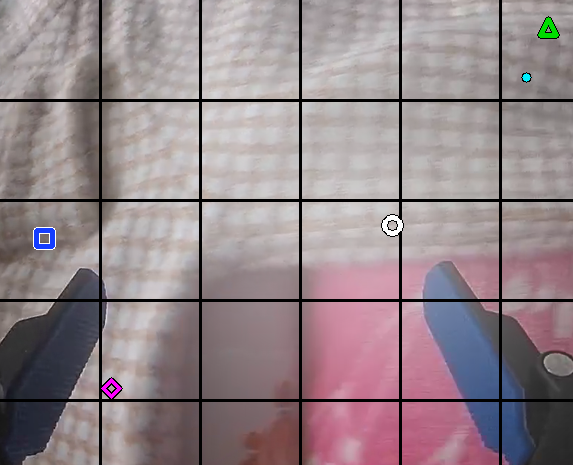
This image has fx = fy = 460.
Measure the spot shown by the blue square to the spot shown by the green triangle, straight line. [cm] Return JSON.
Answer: {"result_cm": 27.8}
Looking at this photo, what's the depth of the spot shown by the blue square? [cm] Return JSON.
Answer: {"result_cm": 21.8}
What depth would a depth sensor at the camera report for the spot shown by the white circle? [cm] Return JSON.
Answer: {"result_cm": 18.2}
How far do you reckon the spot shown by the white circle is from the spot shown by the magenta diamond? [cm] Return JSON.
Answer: {"result_cm": 13.6}
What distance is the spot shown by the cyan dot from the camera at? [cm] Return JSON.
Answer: {"result_cm": 18.1}
